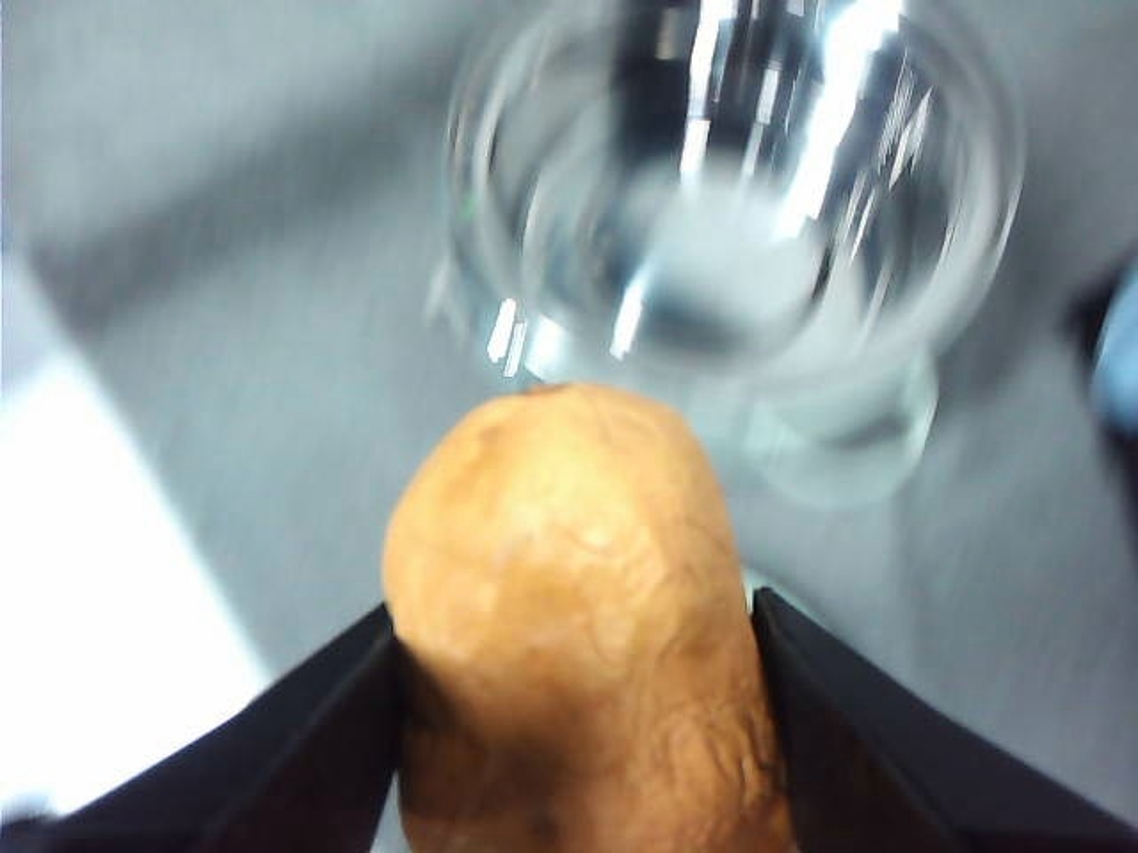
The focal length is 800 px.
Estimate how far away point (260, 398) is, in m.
0.462
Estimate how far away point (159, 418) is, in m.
0.463
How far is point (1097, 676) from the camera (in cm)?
40.0
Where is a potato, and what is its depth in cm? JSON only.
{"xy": [578, 622], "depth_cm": 9.5}
